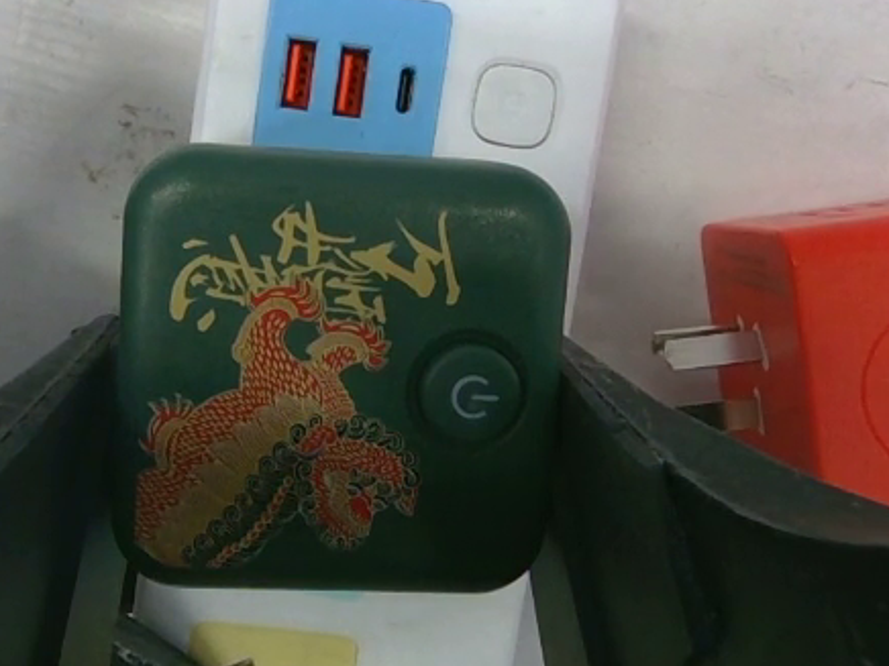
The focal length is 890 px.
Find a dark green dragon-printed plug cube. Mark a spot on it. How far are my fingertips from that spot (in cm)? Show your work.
Where the fingertips would meet: pixel (328, 339), depth ~ 14.9 cm
Dark green dragon-printed plug cube: pixel (343, 288), depth ~ 10.7 cm
Ahead = object depth - fingertip depth = 10.7 - 14.9 = -4.2 cm
Right of the fingertips ~ 0.3 cm
Down from the fingertips ~ -1.1 cm
Distance = sqrt(ahead**2 + right**2 + down**2) = sqrt((-4.2)**2 + 0.3**2 + (-1.1)**2) = 4.4 cm
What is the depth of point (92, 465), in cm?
11.3
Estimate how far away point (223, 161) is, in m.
0.107
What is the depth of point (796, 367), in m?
0.152
